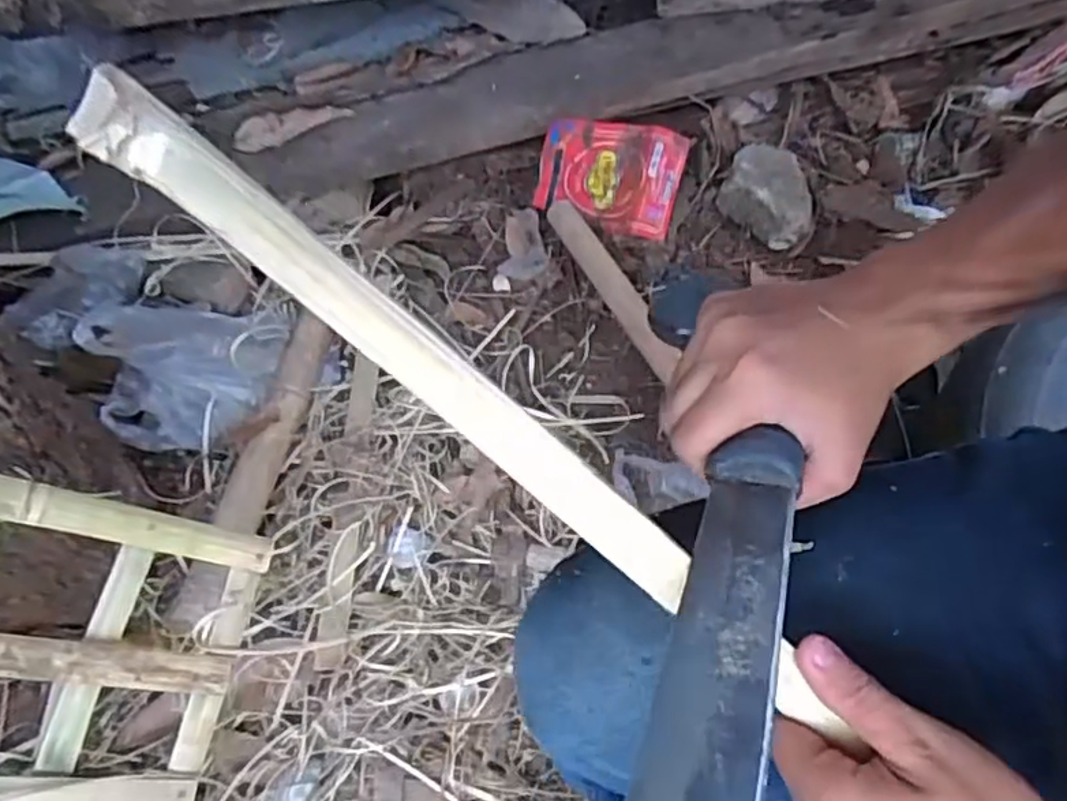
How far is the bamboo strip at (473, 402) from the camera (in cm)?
28.4
